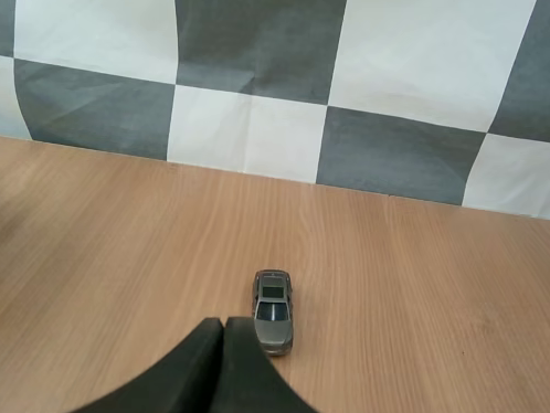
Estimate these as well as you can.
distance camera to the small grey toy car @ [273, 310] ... 26.9 cm
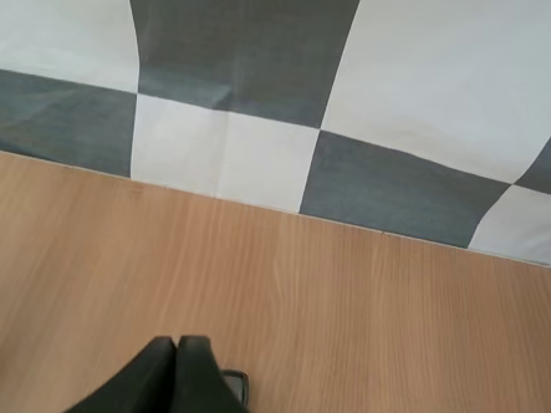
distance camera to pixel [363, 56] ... 34.8 cm
